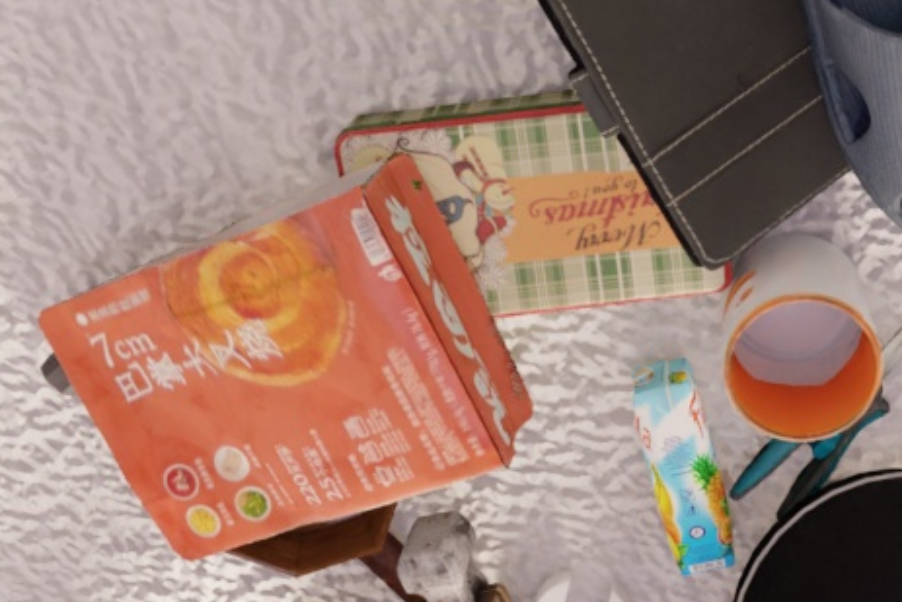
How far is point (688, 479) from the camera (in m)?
1.01
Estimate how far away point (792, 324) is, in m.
0.92
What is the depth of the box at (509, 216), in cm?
96.2
